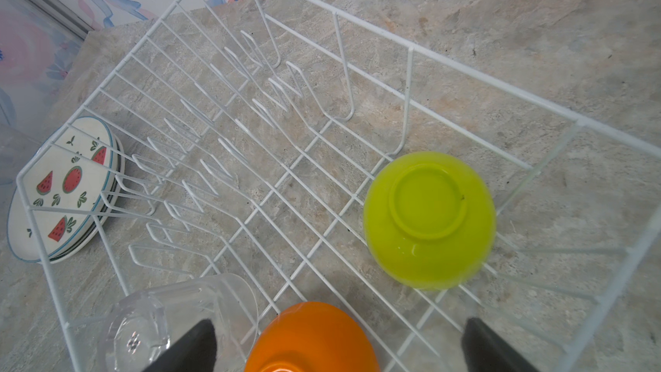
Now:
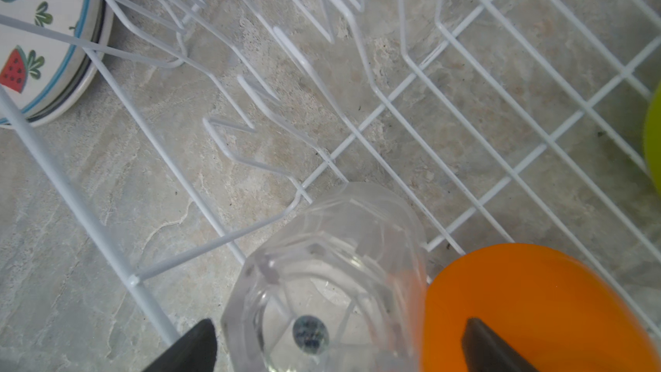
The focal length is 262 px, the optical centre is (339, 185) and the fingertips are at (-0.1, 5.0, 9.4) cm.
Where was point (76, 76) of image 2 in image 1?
[89, 229]
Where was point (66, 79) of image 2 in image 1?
[82, 231]
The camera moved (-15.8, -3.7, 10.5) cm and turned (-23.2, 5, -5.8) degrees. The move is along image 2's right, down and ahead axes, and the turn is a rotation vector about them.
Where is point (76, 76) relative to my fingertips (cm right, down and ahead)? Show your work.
Match in image 1: (89, 229)
Lens distortion: small, but non-square pixels can throw off triangulation
Estimated depth ≈ 20.3 cm
Right of the camera ≈ -20.5 cm
Down from the camera ≈ -8.0 cm
Offset = (right, down, depth) - fingertips = (-20.5, -8.0, 20.3) - (-0.1, 5.0, 9.4) = (-20.4, -13.0, 10.9) cm
Between the fingers? no
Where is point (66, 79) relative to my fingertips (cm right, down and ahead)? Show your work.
Match in image 1: (82, 231)
Lens distortion: small, but non-square pixels can throw off triangulation
Estimated depth ≈ 18.9 cm
Right of the camera ≈ -19.8 cm
Down from the camera ≈ -7.3 cm
Offset = (right, down, depth) - fingertips = (-19.8, -7.3, 18.9) - (-0.1, 5.0, 9.4) = (-19.7, -12.3, 9.5) cm
Between the fingers? no
